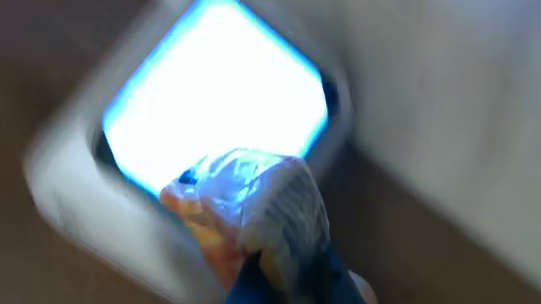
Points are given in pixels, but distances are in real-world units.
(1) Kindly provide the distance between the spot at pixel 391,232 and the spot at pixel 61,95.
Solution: Straight line: 0.225 m.
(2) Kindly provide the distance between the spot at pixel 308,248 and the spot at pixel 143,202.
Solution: Straight line: 0.066 m.
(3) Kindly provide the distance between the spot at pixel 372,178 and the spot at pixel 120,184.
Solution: Straight line: 0.180 m.
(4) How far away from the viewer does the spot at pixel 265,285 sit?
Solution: About 0.071 m from the camera.
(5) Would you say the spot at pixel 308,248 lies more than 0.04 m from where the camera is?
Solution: Yes
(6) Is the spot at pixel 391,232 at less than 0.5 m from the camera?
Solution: Yes
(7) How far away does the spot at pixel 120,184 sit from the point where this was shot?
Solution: 0.114 m, roughly.
